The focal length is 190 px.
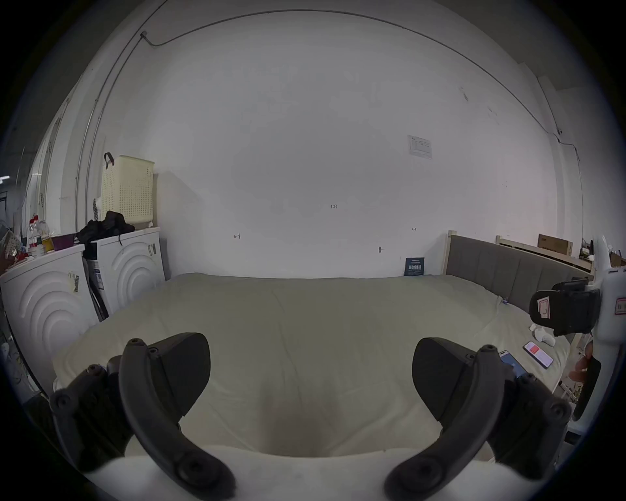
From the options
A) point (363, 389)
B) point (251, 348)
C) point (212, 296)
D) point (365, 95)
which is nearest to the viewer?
point (363, 389)

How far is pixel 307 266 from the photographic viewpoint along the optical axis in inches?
48.84

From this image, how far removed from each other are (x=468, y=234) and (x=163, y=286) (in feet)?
7.719

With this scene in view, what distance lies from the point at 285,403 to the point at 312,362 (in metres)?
0.157

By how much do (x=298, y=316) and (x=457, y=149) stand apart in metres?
1.784

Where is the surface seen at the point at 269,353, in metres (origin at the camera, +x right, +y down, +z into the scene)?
(-0.133, 0.307, 0.491)

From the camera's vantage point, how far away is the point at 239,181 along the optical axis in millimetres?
1107

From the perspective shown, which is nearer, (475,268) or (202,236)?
(475,268)

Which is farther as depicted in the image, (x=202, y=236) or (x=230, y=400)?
(x=202, y=236)

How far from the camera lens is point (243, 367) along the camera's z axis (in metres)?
0.421

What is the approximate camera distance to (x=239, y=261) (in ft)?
3.971

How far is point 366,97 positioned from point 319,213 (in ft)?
3.192

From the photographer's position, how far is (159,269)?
1.025m

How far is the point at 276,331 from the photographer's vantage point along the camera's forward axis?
0.607 metres

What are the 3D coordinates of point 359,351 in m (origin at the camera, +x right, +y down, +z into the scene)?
(0.141, 0.309, 0.508)

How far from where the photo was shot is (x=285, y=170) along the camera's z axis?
111.1 centimetres

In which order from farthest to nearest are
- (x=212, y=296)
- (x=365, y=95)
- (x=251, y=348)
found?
1. (x=365, y=95)
2. (x=212, y=296)
3. (x=251, y=348)

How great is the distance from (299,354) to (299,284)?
0.593m

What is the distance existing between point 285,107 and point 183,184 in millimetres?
906

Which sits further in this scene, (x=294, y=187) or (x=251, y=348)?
(x=294, y=187)

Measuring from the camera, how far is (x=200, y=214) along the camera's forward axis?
3.718 feet

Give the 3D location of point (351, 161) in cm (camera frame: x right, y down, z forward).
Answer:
(25.3, -59.4, 112.2)

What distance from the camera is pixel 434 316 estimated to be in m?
0.665
